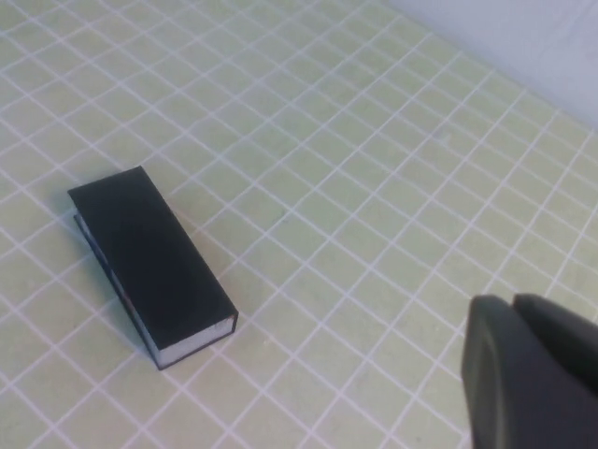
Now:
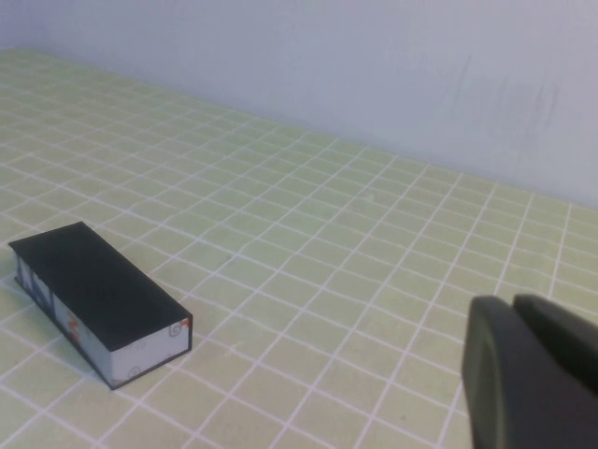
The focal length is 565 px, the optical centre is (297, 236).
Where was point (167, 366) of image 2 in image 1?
[211, 348]
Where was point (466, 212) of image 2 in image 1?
[546, 175]
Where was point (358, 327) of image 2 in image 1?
[396, 325]
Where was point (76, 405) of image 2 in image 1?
[127, 384]
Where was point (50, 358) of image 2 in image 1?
[106, 325]
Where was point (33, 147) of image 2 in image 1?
[92, 14]
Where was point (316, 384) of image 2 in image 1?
[344, 390]
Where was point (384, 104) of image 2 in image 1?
[493, 14]
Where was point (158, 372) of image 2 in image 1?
[202, 356]
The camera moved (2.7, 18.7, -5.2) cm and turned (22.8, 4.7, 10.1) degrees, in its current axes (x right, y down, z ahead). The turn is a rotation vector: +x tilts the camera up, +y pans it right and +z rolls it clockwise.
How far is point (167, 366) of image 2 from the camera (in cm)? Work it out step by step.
In image 1: (211, 348)
Lens distortion: small
Corrected for the turn = (211, 348) rotated by (-22.8, -4.7, -10.1) degrees = (190, 643)
Shift in y = 643 - 366 = 277 px
Pixels from centre = 643 - 236 = 407 px
Depth = (focal length * move down - pixels from centre * move ahead) / shift = (565 * 18.7 - 407 * (-5.2)) / 277 = (10565.5 - (-2116.4)) / 277 = 12681.9 / 277 = 45.8 cm
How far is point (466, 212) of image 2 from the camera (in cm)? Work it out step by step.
In image 1: (546, 175)
Lens distortion: small
Corrected for the turn = (546, 175) rotated by (-22.8, -4.7, -10.1) degrees = (503, 363)
Shift in y = 363 - 212 = 151 px
Pixels from centre = 363 - 236 = 127 px
Depth = (focal length * move down - pixels from centre * move ahead) / shift = (565 * 18.7 - 127 * (-5.2)) / 151 = (10565.5 - (-660.4)) / 151 = 11225.9 / 151 = 74.3 cm
